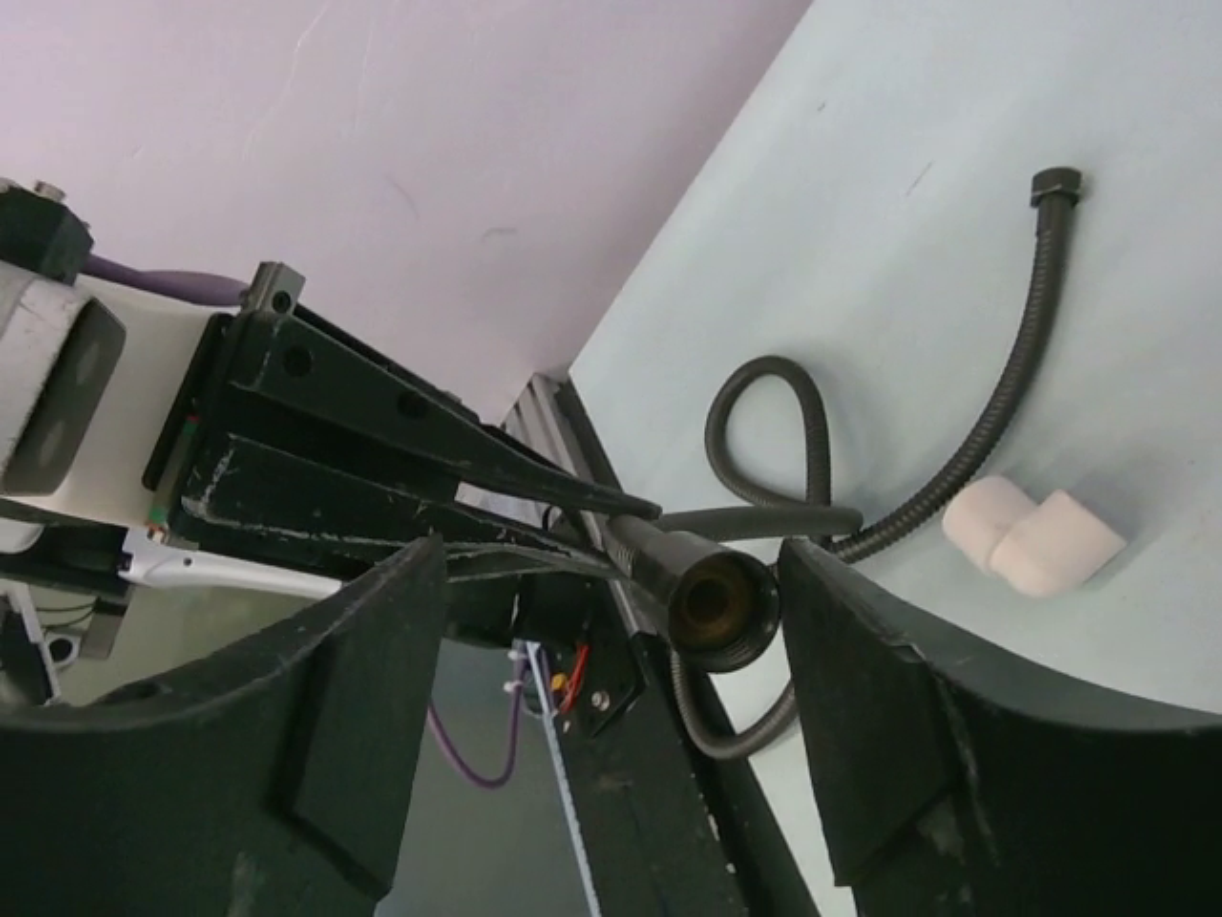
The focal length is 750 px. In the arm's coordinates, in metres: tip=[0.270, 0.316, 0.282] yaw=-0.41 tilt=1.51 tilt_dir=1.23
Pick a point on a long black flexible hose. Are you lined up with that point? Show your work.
Long black flexible hose: pixel (1058, 186)
Spot straight below the gripper: (1140, 742)
Gap right in the image ≈ 0.064 m, after correcting for the viewing angle (in raw pixels, the point is left of the landing spot)
Gap up in the image ≈ 0.254 m
Image right, in the arm's axes = (cos(yaw), sin(yaw)) = (cos(-0.41), sin(-0.41)) = (0.917, -0.399)
Image up, in the arm's axes = (-sin(yaw), cos(yaw)) = (0.399, 0.917)
Move = gap right × image right + gap up × image up = 0.064 × (0.917, -0.399) + 0.254 × (0.399, 0.917) = (0.160, 0.207) m
Target = tip + move = (0.270, 0.316) + (0.160, 0.207) = (0.430, 0.523) m
Distance to move = √(0.160² + 0.207²) = 0.262 m
Lined up (within 0.02 m)? 0.262 ≥ 0.02, so no
